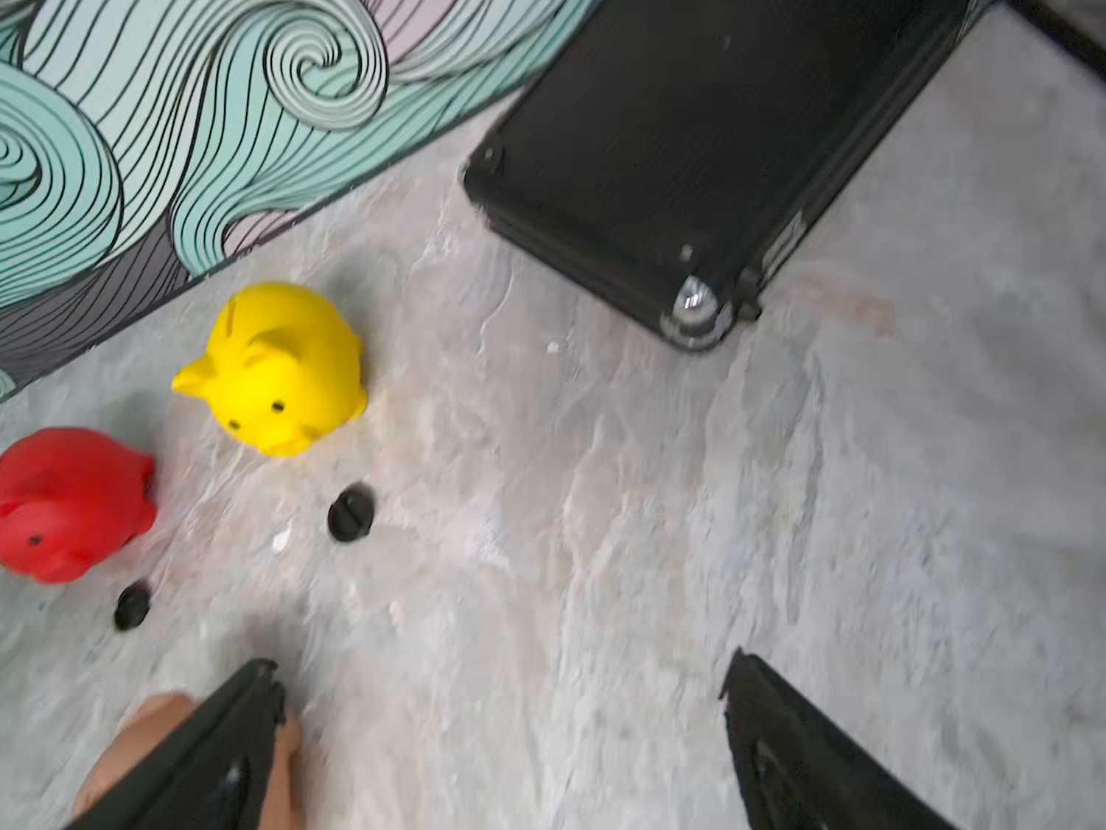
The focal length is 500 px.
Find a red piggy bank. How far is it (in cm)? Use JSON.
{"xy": [67, 503], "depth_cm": 38.6}
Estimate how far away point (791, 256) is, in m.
0.301
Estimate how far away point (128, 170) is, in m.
0.482
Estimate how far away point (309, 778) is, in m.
0.303
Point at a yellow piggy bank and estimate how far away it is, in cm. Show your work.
Location: (273, 374)
Edges: (238, 438), (332, 305)
Size in pixels = √((332 - 238)² + (438 - 305)²) = 163 px
Real size ≈ 11.0 cm
Distance = focal length × real size / size in pixels = 500 × 11.0 / 163 = 33.7 cm
